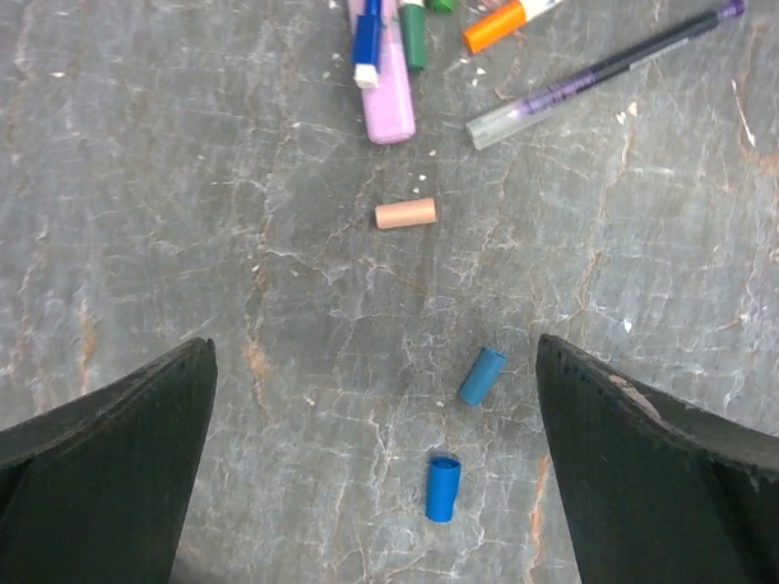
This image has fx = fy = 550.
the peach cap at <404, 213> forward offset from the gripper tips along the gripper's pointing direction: 125 mm
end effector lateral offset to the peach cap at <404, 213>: Right 15 mm
